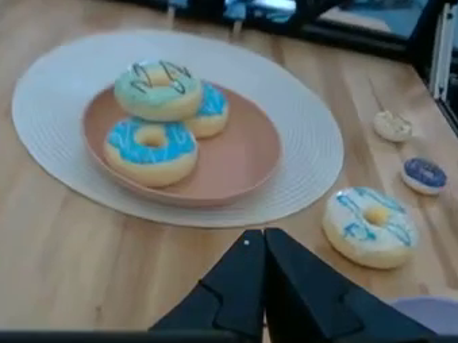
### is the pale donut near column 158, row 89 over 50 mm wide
Yes

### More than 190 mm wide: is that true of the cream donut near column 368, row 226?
No

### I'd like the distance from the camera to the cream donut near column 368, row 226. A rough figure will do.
Around 373 mm

